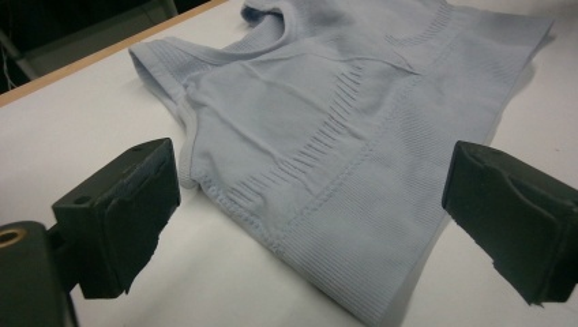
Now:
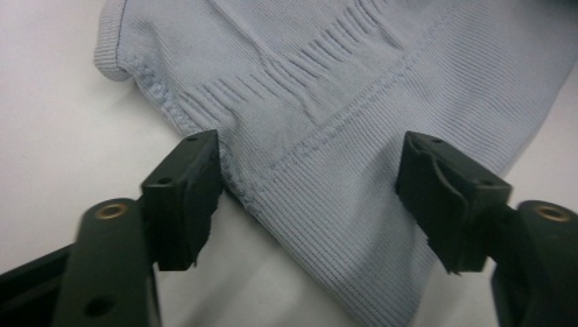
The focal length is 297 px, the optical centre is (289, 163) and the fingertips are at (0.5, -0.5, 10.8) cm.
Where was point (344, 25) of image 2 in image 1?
[324, 132]
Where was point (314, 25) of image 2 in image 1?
[305, 135]
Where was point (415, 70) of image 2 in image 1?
[376, 150]
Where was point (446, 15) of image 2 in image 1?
[392, 113]
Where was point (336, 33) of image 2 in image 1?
[320, 137]
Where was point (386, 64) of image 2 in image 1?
[355, 151]
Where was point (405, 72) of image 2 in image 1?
[369, 153]
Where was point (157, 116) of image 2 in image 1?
[214, 207]
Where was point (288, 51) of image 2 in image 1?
[291, 153]
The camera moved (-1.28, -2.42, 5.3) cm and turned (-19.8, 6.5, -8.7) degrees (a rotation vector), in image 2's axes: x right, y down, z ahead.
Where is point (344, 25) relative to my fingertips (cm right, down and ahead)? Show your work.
In image 1: (324, 132)
Lens distortion: small
Corrected for the turn = (324, 132) rotated by (19.8, -6.5, 8.7) degrees = (305, 25)
Shift in x = 305 - 344 = -39 px
Pixels from centre = 305 - 289 = 16 px
Depth = (focal length * move right - pixels from centre * move ahead) / shift = (297 * (-1.28) - 16 * 5.3) / (-39) = (-380.16 - 84.8) / (-39) = -464.96 / (-39) = 11.9 cm
Right of the camera = (x - centre x) * depth / focal length = (344 - 289) * 11.9 / 297 = 2.2 cm
Down from the camera = (y - centre y) * depth / focal length = (25 - 163) * 11.9 / 297 = -5.5 cm
From the fingertips = (right, down, depth) - fingertips = (2.2, -5.5, 11.9) - (0.5, -0.5, 10.8) = (1.7, -5.0, 1.1) cm
Between the fingers? no
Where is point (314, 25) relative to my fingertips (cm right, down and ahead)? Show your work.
In image 1: (305, 135)
Lens distortion: small
Corrected for the turn = (305, 135) rotated by (19.8, -6.5, 8.7) degrees = (284, 24)
Shift in x = 284 - 314 = -30 px
Pixels from centre = 284 - 289 = -5 px
Depth = (focal length * move right - pixels from centre * move ahead) / shift = (297 * (-1.28) - (-5) * 5.3) / (-30) = (-380.16 - (-26.5)) / (-30) = -353.66 / (-30) = 11.8 cm
Right of the camera = (x - centre x) * depth / focal length = (314 - 289) * 11.8 / 297 = 1.0 cm
Down from the camera = (y - centre y) * depth / focal length = (25 - 163) * 11.8 / 297 = -5.5 cm
From the fingertips = (right, down, depth) - fingertips = (1.0, -5.5, 11.8) - (0.5, -0.5, 10.8) = (0.5, -5.0, 1.0) cm
Between the fingers? no
